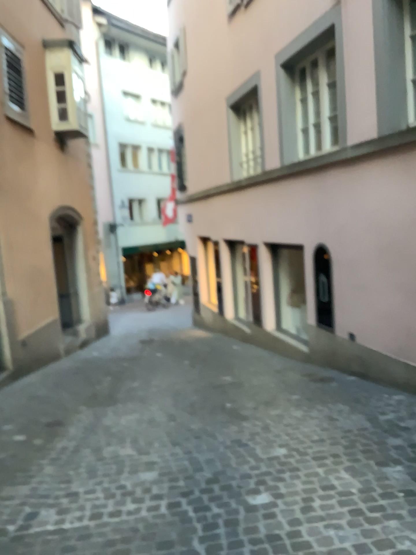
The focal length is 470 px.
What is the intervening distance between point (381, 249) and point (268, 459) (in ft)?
8.10

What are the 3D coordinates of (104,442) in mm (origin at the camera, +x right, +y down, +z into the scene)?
(-855, 1416, 3891)

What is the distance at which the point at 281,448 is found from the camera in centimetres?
333

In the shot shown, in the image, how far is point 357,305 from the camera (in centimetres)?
494

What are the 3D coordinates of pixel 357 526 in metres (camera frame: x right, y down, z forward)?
(0.72, 1.22, 2.25)

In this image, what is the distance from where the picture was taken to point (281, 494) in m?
2.65

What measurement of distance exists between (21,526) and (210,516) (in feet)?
3.58

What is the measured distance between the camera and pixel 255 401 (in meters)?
4.62

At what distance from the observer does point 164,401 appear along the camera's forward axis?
16.2ft

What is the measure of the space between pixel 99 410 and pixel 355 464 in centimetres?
279

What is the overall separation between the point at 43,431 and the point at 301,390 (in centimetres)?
254

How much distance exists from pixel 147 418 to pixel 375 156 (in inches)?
130

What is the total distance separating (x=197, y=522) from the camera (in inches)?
97.2

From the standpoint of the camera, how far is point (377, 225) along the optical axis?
15.1 ft

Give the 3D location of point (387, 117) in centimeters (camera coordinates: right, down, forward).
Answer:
(167, -143, 434)

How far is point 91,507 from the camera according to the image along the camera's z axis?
2.79 m

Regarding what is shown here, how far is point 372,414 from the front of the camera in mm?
3883
